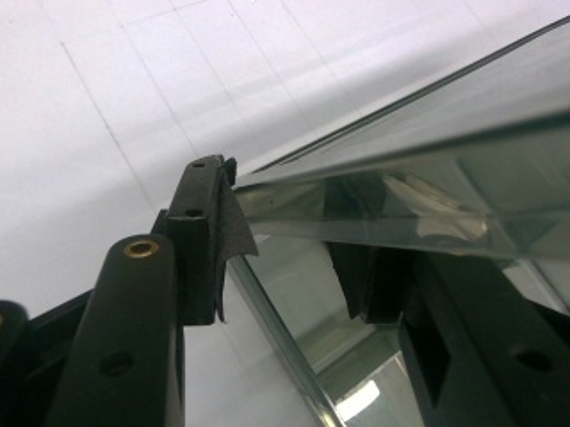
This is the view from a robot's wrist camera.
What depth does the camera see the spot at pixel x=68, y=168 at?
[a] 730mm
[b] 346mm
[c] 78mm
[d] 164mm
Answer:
[d] 164mm
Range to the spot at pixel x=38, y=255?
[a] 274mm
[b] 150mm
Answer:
[b] 150mm
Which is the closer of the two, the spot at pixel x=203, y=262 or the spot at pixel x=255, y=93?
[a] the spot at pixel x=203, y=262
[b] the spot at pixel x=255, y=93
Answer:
[a] the spot at pixel x=203, y=262
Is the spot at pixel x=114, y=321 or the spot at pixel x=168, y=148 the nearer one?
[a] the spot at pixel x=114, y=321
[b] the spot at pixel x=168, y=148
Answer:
[a] the spot at pixel x=114, y=321
